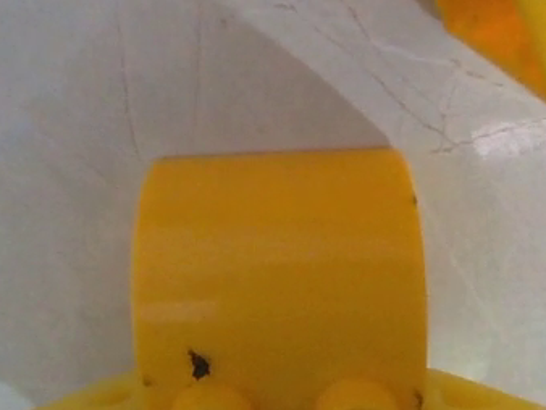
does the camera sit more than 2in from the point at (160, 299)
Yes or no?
Yes.
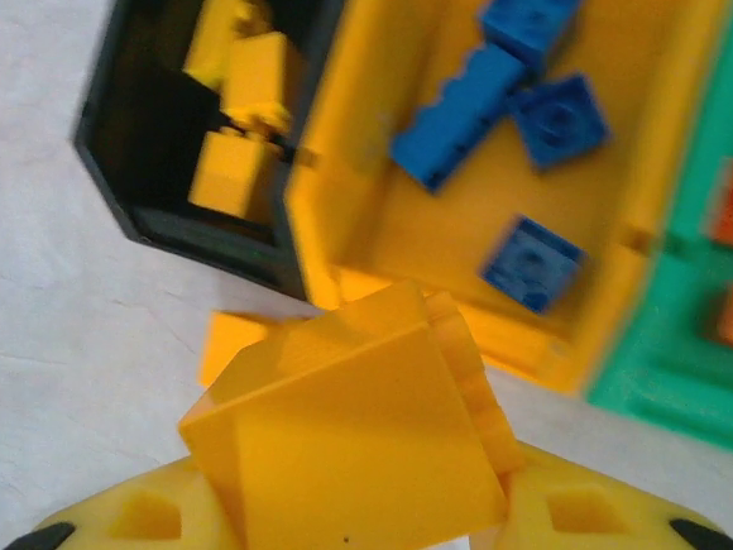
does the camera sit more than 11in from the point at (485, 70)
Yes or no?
No.
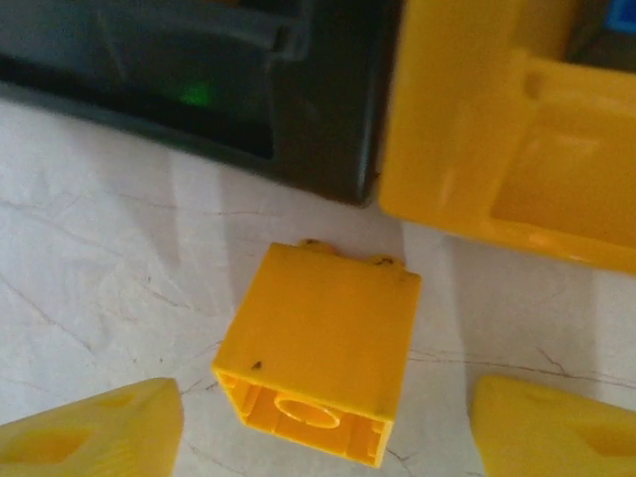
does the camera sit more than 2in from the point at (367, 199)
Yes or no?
Yes.
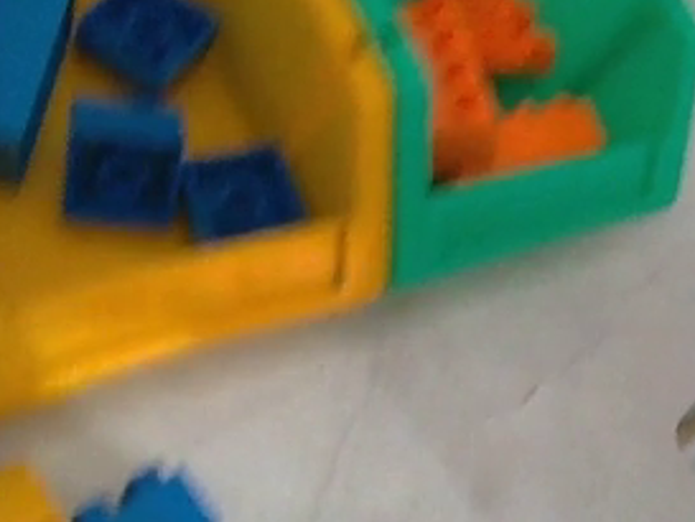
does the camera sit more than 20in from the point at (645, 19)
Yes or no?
No.
